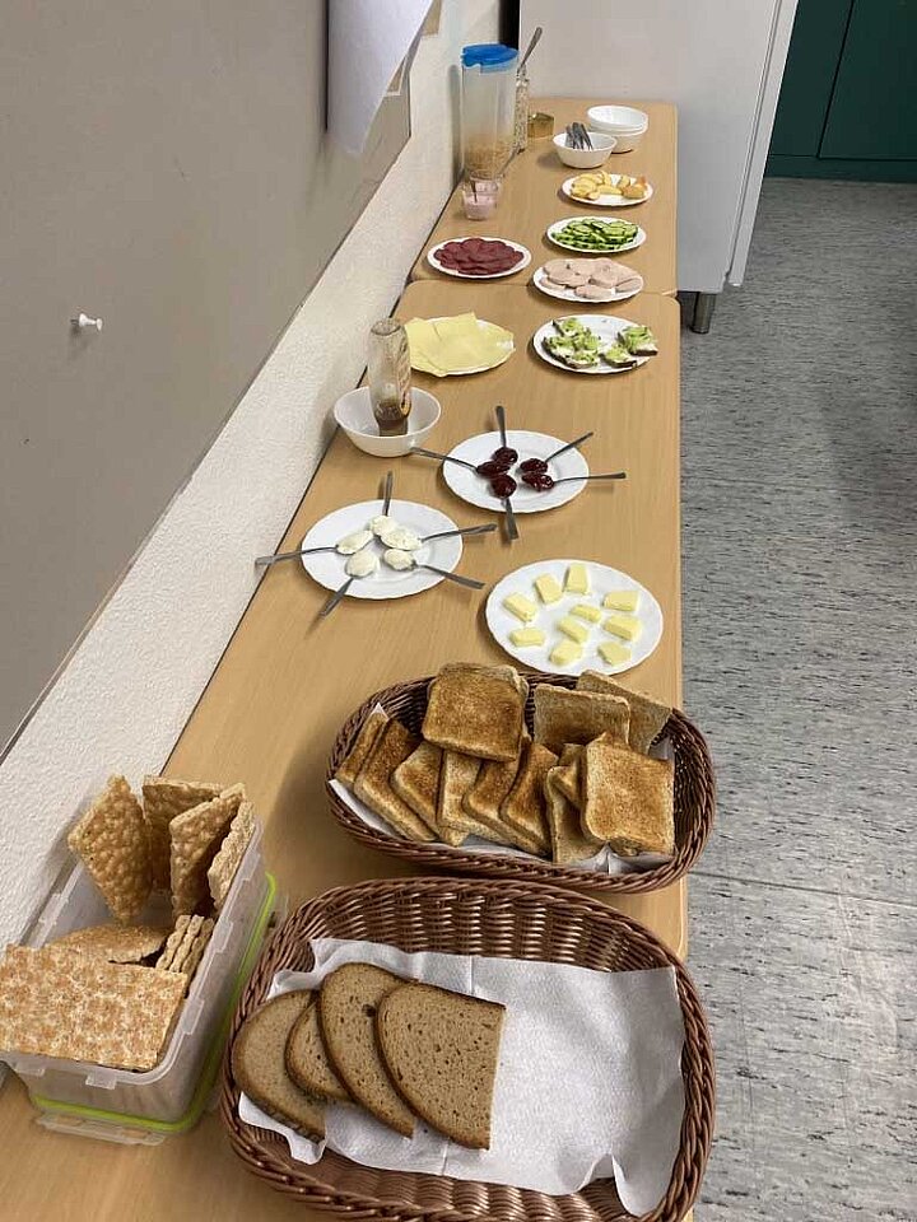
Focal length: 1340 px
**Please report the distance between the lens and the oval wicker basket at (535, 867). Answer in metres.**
Roughly 1.142 m.

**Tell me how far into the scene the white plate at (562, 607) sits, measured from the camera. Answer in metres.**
About 1.428 m from the camera.

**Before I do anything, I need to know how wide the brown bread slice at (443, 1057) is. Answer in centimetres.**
9.4 cm wide.

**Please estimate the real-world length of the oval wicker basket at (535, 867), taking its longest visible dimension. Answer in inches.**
Probably 13.4 in.

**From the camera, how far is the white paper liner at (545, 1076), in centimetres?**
Depth: 106.7 cm.

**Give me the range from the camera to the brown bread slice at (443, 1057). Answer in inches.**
Roughly 41.5 in.

